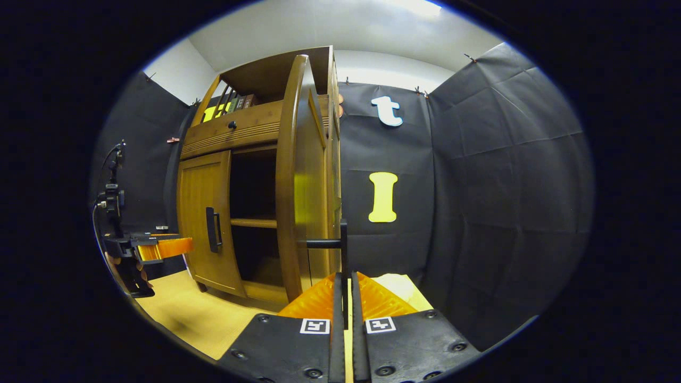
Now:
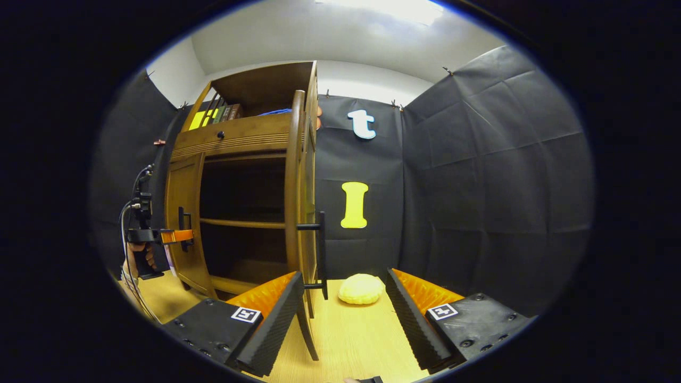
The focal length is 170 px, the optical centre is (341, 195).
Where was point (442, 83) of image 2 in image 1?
[467, 70]
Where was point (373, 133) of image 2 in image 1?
[400, 120]
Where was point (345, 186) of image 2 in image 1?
[372, 177]
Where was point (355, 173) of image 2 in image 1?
[382, 162]
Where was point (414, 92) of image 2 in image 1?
[439, 79]
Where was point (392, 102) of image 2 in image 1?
[416, 89]
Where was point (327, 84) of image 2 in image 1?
[347, 72]
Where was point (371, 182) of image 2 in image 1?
[400, 172]
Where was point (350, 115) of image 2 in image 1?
[373, 101]
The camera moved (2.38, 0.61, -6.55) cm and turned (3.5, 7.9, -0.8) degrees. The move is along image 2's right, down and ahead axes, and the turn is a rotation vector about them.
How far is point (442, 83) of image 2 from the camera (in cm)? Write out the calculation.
Match in image 1: (467, 70)
Lens distortion: too large to triangulate
Estimated depth ~ 65.6 cm
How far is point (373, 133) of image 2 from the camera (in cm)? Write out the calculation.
Match in image 1: (400, 120)
Lens distortion: too large to triangulate
Estimated depth ~ 110.9 cm
